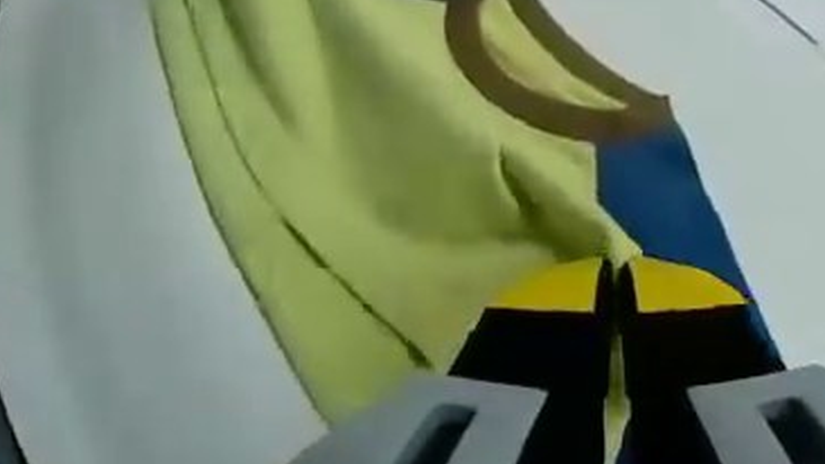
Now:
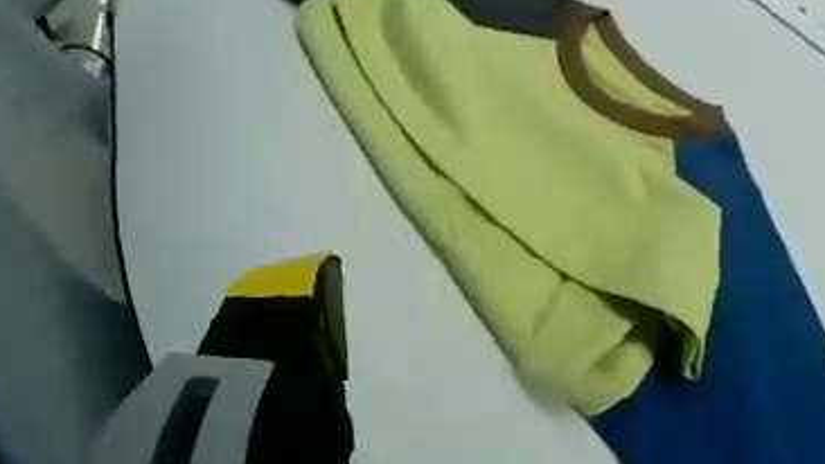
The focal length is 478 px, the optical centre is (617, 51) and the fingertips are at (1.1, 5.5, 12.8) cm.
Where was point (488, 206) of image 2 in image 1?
[313, 239]
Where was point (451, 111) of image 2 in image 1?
[286, 97]
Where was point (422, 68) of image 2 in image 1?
[261, 37]
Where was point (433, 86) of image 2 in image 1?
[270, 64]
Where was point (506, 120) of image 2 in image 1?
[363, 110]
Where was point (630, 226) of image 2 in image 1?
[511, 274]
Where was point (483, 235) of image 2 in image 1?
[306, 280]
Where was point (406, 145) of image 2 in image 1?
[227, 140]
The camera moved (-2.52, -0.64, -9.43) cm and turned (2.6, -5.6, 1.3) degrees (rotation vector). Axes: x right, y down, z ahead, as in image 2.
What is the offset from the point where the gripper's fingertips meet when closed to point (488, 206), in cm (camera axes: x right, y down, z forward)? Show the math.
In image 1: (313, 239)
Lens distortion: too large to triangulate
Depth ≈ 24.4 cm
Right of the camera ≈ -7.1 cm
Down from the camera ≈ 8.4 cm
Offset = (right, down, depth) - fingertips = (-7.1, 8.4, 24.4) - (1.1, 5.5, 12.8) = (-8.2, 2.9, 11.6) cm
Between the fingers? no
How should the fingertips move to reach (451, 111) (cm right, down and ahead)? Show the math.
In image 1: (286, 97)
Lens distortion: too large to triangulate
Depth ≈ 28.0 cm
Right of the camera ≈ -10.2 cm
Down from the camera ≈ 3.7 cm
Offset = (right, down, depth) - fingertips = (-10.2, 3.7, 28.0) - (1.1, 5.5, 12.8) = (-11.3, -1.8, 15.2) cm
Between the fingers? no
